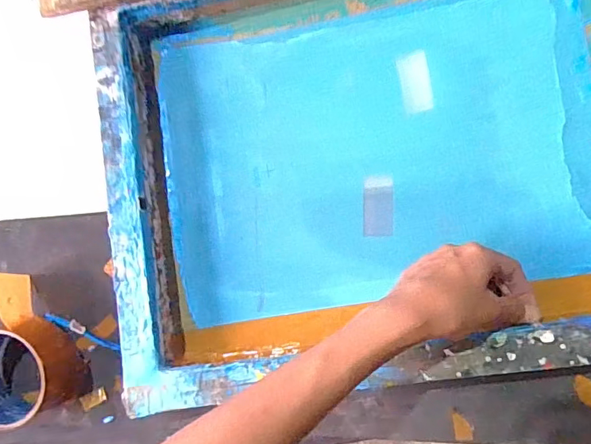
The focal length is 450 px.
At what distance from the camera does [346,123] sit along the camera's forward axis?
1.272 ft

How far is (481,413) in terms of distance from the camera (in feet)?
1.184

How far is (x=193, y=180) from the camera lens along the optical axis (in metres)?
0.403

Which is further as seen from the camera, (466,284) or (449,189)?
(449,189)

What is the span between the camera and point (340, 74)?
0.392m

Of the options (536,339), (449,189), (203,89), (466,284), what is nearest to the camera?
(466,284)

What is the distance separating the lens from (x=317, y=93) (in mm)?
393

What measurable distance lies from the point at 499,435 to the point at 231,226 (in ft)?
0.907

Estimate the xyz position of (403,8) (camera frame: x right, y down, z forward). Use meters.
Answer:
(0.090, -0.178, 0.386)

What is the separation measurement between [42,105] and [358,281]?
0.696 m

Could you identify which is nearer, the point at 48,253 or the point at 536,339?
the point at 536,339

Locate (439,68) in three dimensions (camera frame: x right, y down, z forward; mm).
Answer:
(118, -126, 379)

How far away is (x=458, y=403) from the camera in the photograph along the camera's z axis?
1.196 ft

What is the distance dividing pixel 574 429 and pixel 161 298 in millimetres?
348

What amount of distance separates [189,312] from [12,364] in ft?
0.622

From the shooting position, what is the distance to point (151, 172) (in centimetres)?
40.1

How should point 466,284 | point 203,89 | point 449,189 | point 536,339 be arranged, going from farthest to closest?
1. point 203,89
2. point 449,189
3. point 536,339
4. point 466,284

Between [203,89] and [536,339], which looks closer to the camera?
[536,339]

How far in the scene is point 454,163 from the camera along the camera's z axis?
372 mm

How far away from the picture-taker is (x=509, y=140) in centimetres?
36.7

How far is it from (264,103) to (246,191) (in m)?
0.079

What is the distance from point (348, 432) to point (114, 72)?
14.14 inches

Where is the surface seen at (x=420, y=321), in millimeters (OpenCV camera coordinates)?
(73, 58, 264)
